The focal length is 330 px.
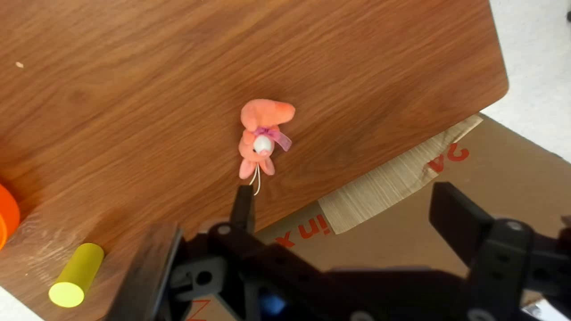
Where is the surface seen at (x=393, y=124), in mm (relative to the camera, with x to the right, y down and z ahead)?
(117, -42, 360)

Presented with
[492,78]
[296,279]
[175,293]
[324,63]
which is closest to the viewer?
[296,279]

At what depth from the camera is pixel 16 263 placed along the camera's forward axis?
0.351m

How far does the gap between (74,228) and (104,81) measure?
0.162 metres

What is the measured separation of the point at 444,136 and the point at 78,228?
0.413m

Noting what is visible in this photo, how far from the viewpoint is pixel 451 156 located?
0.351 metres

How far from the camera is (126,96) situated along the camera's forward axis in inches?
12.15

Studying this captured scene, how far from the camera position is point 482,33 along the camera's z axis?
334 mm

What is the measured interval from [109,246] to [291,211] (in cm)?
20.6

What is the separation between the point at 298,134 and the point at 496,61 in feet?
0.735

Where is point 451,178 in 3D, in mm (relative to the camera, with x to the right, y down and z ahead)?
(167, 17, 332)

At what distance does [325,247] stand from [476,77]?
242mm

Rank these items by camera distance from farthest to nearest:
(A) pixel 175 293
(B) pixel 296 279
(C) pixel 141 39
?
(C) pixel 141 39, (A) pixel 175 293, (B) pixel 296 279

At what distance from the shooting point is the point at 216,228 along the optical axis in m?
0.113

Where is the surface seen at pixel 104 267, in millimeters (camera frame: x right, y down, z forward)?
(-206, 119, 370)

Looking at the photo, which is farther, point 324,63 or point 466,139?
point 466,139

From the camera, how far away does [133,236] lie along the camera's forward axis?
0.362 meters

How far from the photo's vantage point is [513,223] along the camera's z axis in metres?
0.117

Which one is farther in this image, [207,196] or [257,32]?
[207,196]

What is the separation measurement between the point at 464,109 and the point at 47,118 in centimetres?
42.4

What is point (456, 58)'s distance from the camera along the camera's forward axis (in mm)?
340

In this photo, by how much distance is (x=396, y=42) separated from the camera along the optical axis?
0.327 m

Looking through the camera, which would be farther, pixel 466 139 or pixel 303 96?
pixel 466 139
